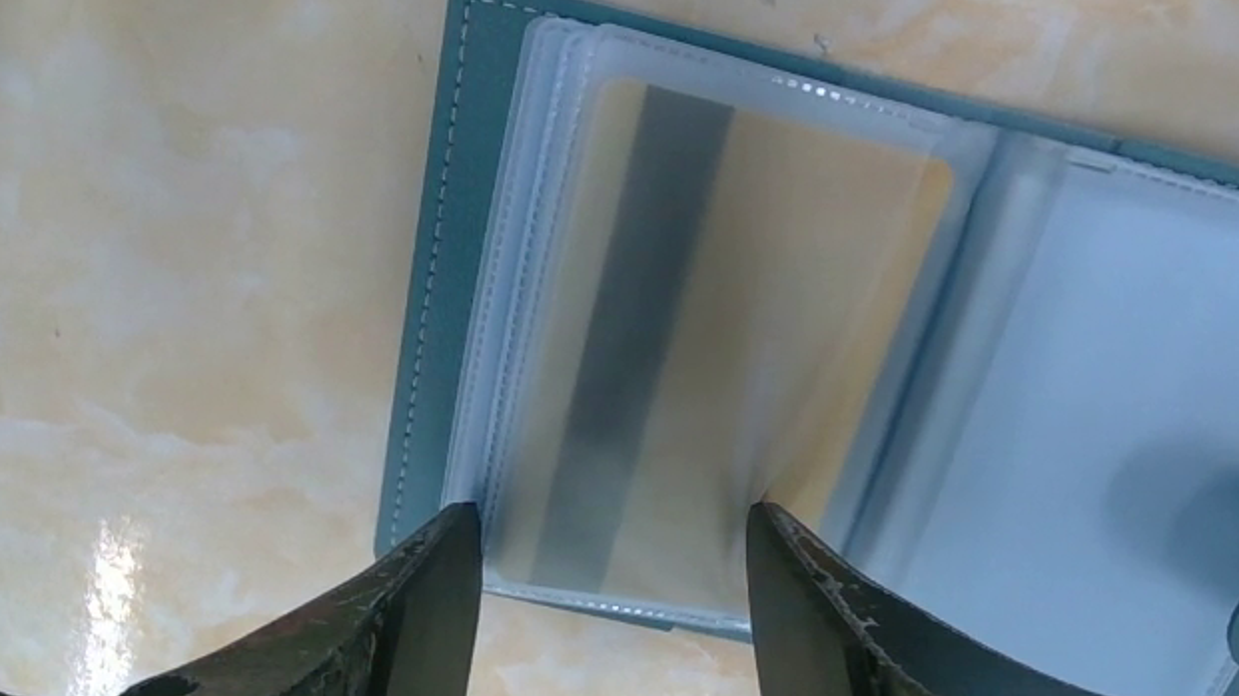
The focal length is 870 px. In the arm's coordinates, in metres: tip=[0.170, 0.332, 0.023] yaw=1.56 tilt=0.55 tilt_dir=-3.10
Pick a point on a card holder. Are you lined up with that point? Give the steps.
Card holder: pixel (1068, 353)
Going straight down, the gripper lands at: (615, 504)
Offset right in the picture ≈ 0.075 m
Offset up in the picture ≈ 0.030 m
Picture right, in the arm's axes = (cos(yaw), sin(yaw)) = (cos(1.56), sin(1.56)) = (0.011, 1.000)
Picture up, in the arm's axes = (-sin(yaw), cos(yaw)) = (-1.000, 0.011)
Move = offset right × picture right + offset up × picture up = 0.075 × (0.011, 1.000) + 0.030 × (-1.000, 0.011) = (-0.029, 0.075) m
Target = tip + move = (0.170, 0.332) + (-0.029, 0.075) = (0.141, 0.407) m
Length of the move = √((-0.029)² + 0.075²) = 0.080 m
Lined up (within 0.02 m)? 0.080 ≥ 0.02, so no
